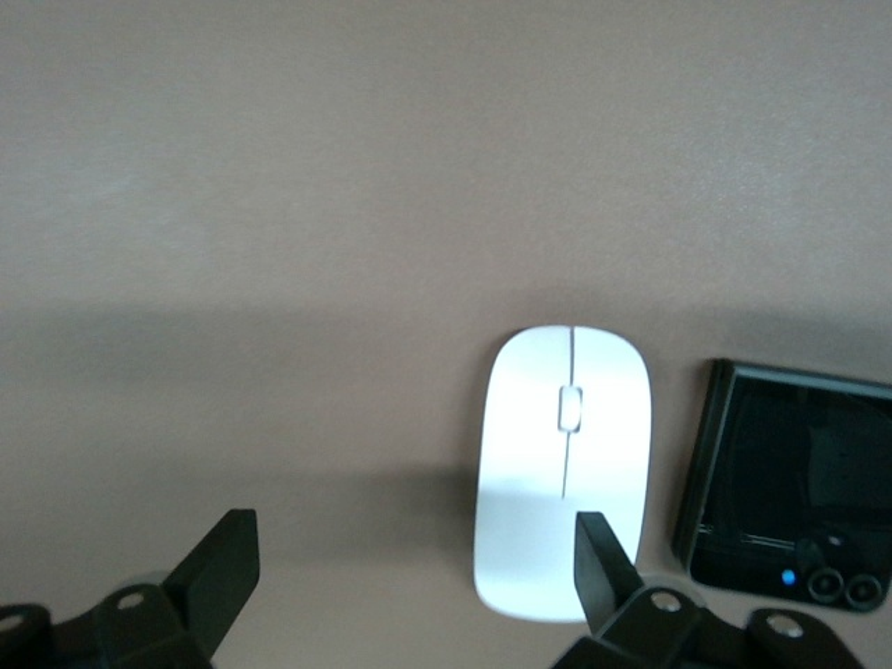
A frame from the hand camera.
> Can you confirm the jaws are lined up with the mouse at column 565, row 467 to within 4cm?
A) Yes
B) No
B
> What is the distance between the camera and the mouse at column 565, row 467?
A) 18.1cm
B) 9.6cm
A
